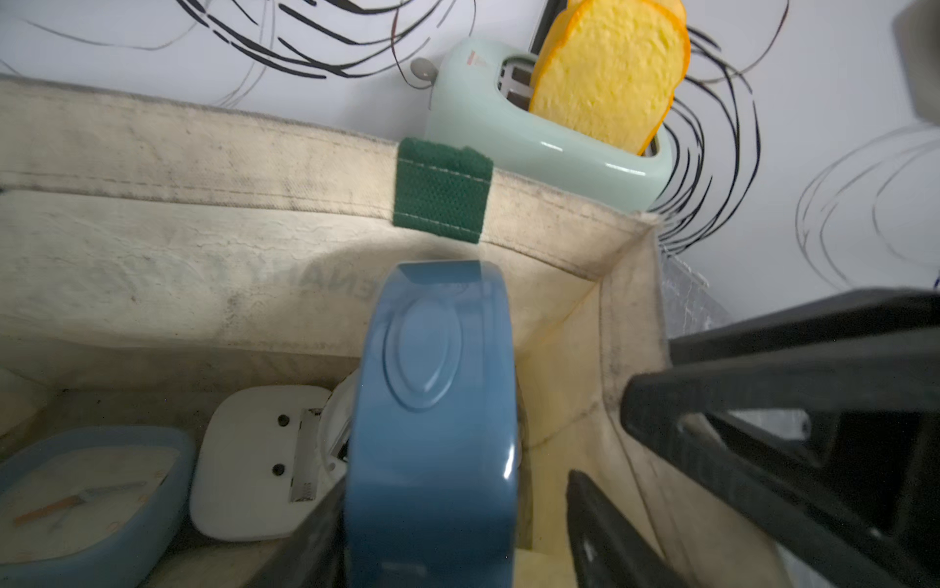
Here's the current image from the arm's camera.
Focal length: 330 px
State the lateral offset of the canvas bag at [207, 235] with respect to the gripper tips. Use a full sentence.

With respect to the gripper tips, the lateral displacement of the canvas bag at [207, 235] is 0.096 m left.

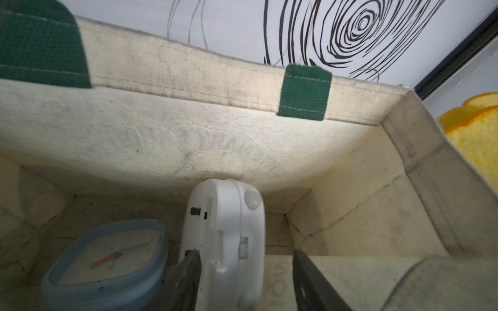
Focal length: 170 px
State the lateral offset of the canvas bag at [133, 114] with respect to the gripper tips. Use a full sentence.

With respect to the gripper tips, the lateral displacement of the canvas bag at [133, 114] is 0.078 m left.

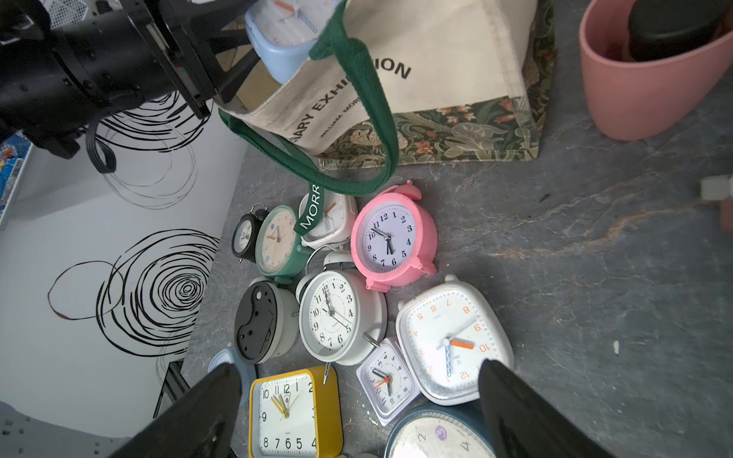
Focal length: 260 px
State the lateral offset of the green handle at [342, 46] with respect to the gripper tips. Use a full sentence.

With respect to the gripper tips, the lateral displacement of the green handle at [342, 46] is 0.012 m left.

